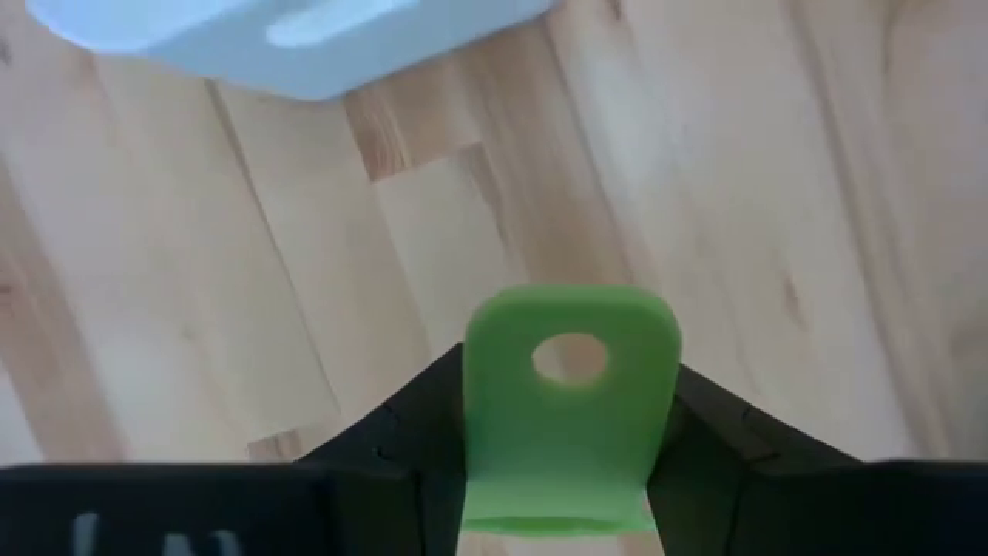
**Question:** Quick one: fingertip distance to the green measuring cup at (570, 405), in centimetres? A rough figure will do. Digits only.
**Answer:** 3

